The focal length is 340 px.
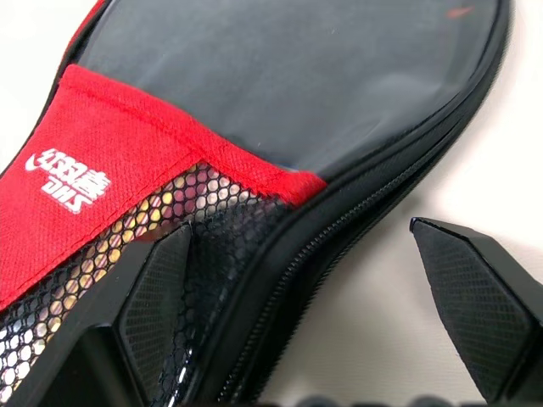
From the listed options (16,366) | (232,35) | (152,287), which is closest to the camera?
(152,287)

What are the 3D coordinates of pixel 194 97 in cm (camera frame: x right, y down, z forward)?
(-2.7, -3.9, 12.4)

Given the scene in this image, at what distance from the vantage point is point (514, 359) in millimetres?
62

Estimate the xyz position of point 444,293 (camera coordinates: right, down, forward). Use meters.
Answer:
(0.046, 0.023, 0.086)

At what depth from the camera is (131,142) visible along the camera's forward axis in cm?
12.0

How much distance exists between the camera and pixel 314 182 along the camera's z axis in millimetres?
94

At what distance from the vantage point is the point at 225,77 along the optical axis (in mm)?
127

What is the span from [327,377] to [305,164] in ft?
0.214

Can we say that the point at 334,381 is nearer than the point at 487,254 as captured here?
No

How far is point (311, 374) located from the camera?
0.101 meters

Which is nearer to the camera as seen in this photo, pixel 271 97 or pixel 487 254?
pixel 487 254

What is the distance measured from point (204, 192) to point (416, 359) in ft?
0.265

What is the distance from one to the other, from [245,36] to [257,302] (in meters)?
0.105

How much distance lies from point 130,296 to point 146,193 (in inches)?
1.88

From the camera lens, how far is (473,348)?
74 mm

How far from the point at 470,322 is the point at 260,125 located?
0.272 ft

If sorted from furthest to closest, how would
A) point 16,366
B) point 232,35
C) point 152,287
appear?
point 232,35, point 16,366, point 152,287

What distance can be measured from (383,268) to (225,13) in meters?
0.122

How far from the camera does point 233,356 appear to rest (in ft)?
0.280

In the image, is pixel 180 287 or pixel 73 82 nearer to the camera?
pixel 180 287

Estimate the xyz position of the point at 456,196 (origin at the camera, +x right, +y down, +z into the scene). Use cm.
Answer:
(6.6, -0.3, 11.5)

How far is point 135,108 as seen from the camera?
4.92 inches

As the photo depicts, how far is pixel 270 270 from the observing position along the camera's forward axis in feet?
0.293
